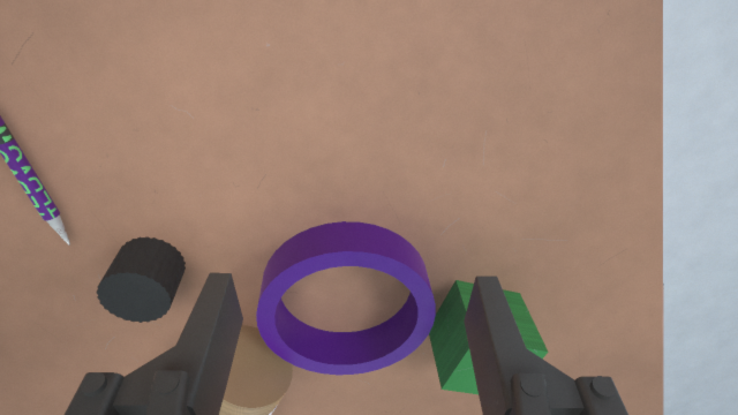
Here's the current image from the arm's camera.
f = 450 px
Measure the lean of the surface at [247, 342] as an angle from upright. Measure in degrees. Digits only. 0
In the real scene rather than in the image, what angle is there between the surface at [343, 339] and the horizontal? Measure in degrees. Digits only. 90
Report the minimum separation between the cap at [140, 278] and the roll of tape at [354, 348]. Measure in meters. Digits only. 0.041
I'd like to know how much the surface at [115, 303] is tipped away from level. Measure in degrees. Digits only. 0
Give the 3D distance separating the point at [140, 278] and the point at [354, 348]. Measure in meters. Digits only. 0.126
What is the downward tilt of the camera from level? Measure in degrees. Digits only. 55
